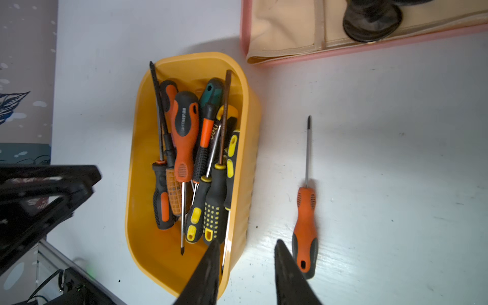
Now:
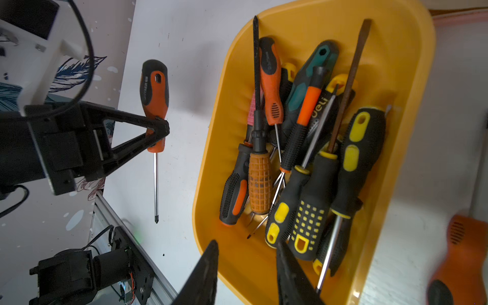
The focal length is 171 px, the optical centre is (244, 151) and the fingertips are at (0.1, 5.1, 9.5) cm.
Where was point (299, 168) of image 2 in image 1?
[203, 178]
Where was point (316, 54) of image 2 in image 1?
[206, 89]
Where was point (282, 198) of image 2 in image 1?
[195, 204]
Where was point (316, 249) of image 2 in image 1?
[220, 236]
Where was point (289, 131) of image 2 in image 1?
[195, 150]
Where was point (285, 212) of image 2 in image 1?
[198, 215]
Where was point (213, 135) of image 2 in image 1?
[135, 157]
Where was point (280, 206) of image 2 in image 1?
[194, 211]
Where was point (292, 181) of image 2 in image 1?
[201, 189]
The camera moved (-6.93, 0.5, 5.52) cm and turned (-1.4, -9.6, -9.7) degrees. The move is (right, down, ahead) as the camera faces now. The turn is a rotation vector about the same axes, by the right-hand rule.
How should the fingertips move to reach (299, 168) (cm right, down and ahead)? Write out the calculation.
In image 1: (203, 178)
Lens distortion: small
Without the rotation = (203, 178) rotated by (1.4, 9.6, 9.7) degrees = (229, 168)
Shift in x = 229 − 299 = -70 px
Pixels from centre = 229 − 244 = -15 px
Depth = (focal length × move right − pixels from centre × move ahead) / shift = (171 × (-6.93) − (-15) × 5.52) / (-70) = (-1185.03 − (-82.8)) / (-70) = -1102.23 / (-70) = 15.7 cm
Right of the camera = (x − centre x) × depth / focal length = (299 − 244) × 15.7 / 171 = 5.0 cm
Down from the camera = (y − centre y) × depth / focal length = (168 − 151) × 15.7 / 171 = 1.6 cm
From the fingertips = (right, down, depth) − fingertips = (5.0, 1.6, 15.7) − (0.1, 5.1, 9.5) = (4.9, -3.5, 6.2) cm
Between the fingers? no
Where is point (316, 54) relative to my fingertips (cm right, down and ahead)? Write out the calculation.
In image 1: (206, 89)
Lens distortion: small
Without the rotation = (206, 89) rotated by (1.4, 9.6, 9.7) degrees = (246, 82)
Shift in x = 246 − 316 = -70 px
Pixels from centre = 246 − 244 = 2 px
Depth = (focal length × move right − pixels from centre × move ahead) / shift = (171 × (-6.93) − 2 × 5.52) / (-70) = (-1185.03 − 11.04) / (-70) = -1196.07 / (-70) = 17.1 cm
Right of the camera ≈ 7.2 cm
Down from the camera ≈ -9.0 cm
From the fingertips = (right, down, depth) − fingertips = (7.2, -9.0, 17.1) − (0.1, 5.1, 9.5) = (7.1, -14.1, 7.6) cm
Between the fingers? no
